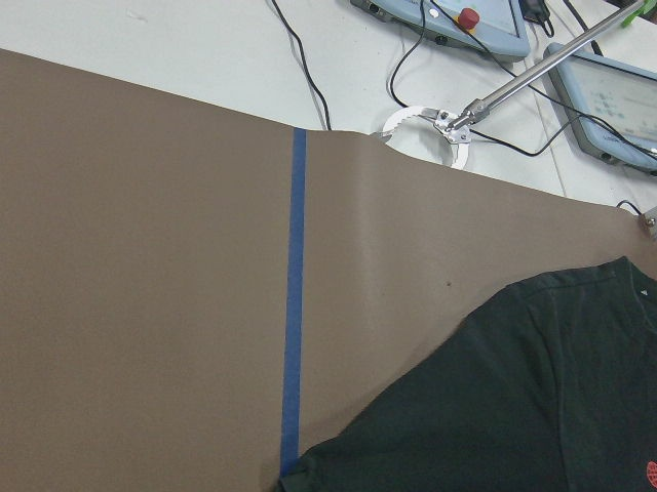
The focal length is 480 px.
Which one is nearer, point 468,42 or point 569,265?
point 569,265

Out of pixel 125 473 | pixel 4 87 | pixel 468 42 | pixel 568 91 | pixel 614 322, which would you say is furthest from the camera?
pixel 568 91

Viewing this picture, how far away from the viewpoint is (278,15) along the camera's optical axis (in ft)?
1.96

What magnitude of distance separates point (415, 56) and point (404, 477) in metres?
0.56

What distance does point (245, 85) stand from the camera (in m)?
0.52

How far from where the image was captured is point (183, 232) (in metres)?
0.30

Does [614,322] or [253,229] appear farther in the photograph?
[614,322]

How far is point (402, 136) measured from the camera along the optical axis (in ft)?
1.88

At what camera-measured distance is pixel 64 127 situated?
11.84 inches

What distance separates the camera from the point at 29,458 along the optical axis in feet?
0.71

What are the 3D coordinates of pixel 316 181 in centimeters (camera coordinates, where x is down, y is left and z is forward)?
(-5.0, 0.9, 35.4)

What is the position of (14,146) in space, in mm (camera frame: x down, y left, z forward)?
(-61, 187, 284)

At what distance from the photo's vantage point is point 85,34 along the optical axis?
0.48m

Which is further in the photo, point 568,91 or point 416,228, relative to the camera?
point 568,91

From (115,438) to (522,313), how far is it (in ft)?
0.94

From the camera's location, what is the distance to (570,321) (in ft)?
1.25

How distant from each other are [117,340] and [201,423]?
0.06 m

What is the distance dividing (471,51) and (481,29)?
0.03 m

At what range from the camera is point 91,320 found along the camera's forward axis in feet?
0.84

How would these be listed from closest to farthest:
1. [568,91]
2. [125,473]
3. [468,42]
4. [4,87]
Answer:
[125,473] → [4,87] → [468,42] → [568,91]

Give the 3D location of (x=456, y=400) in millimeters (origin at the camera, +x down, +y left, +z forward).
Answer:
(98, -82, 308)

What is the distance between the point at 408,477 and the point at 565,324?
191 millimetres

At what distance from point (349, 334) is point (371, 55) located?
0.45 m
